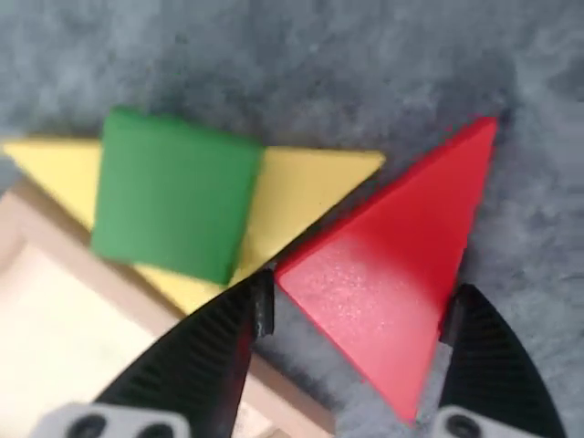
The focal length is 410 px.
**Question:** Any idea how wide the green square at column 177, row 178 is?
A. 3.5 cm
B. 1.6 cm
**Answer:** A

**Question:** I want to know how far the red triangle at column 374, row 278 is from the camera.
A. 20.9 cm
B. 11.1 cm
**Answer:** B

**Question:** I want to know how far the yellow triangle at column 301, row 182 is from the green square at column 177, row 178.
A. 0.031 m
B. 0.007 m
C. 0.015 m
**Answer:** A

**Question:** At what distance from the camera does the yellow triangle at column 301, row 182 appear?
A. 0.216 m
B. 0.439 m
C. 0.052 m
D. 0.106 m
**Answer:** D

